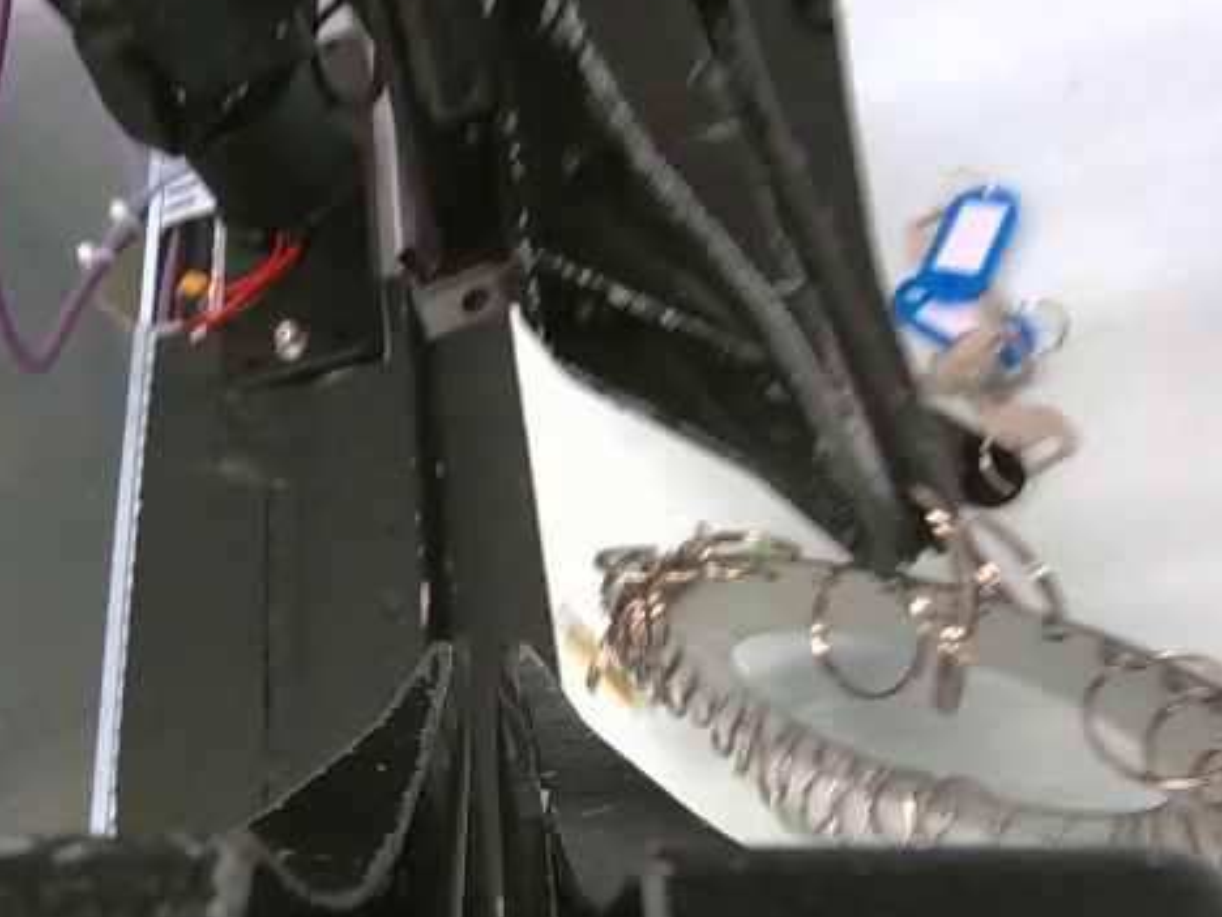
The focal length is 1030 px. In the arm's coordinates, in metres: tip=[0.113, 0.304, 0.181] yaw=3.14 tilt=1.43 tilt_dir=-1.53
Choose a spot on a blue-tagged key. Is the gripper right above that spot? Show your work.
Blue-tagged key: pixel (962, 257)
Spot straight below the gripper: (665, 892)
Offset right in the picture ≈ 0.120 m
Offset up in the picture ≈ 0.192 m
Picture right, in the arm's axes = (cos(yaw), sin(yaw)) = (cos(3.14), sin(3.14)) = (-1.000, 0.002)
Picture up, in the arm's axes = (-sin(yaw), cos(yaw)) = (-0.002, -1.000)
Move = offset right × picture right + offset up × picture up = 0.120 × (-1.000, 0.002) + 0.192 × (-0.002, -1.000) = (-0.120, -0.192) m
New position = tip + move = (0.113, 0.304) + (-0.120, -0.192) = (-0.007, 0.112) m
Length of the move = √((-0.120)² + (-0.192)²) = 0.226 m
Lined up (within 0.02 m)? 0.226 ≥ 0.02, so no
